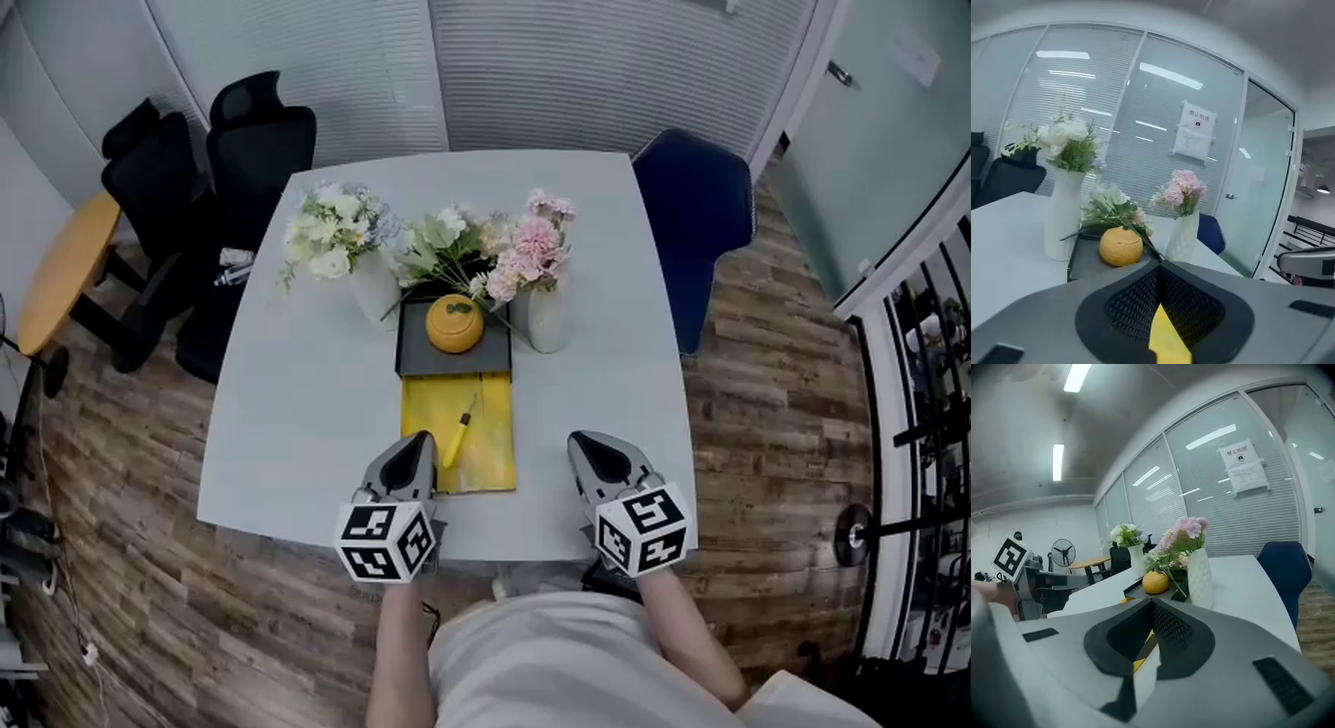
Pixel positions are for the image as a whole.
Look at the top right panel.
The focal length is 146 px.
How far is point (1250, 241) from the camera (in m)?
1.658
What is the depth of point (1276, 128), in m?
1.585
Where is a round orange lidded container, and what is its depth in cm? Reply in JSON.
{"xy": [1120, 247], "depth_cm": 27.9}
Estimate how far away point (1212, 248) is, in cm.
96.9
